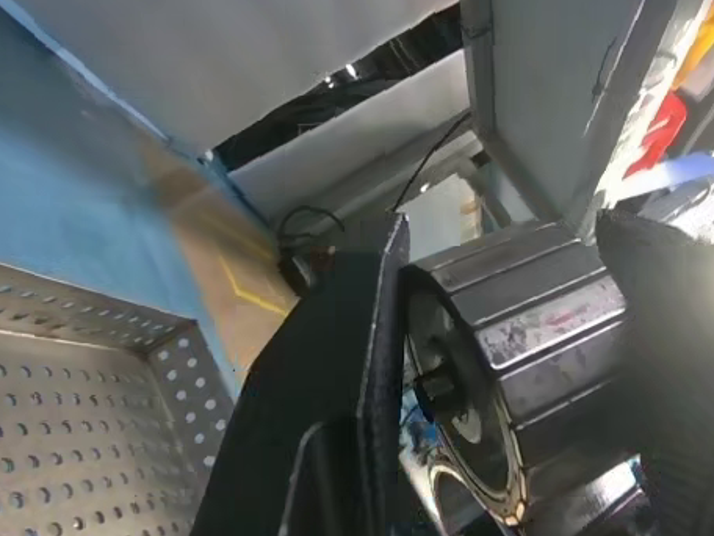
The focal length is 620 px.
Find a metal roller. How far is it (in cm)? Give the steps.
Position in the image: (514, 311)
Edges: (462, 246), (593, 476)
Apparent span = sqrt((593 - 462)**2 + (476 - 246)**2) = 265 px
True span ~ 3.7 cm
Depth = focal length * true span / apparent span = 620 * 3.7 / 265 = 8.7 cm
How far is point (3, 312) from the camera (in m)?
0.268
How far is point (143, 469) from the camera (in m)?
0.326
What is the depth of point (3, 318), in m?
0.272
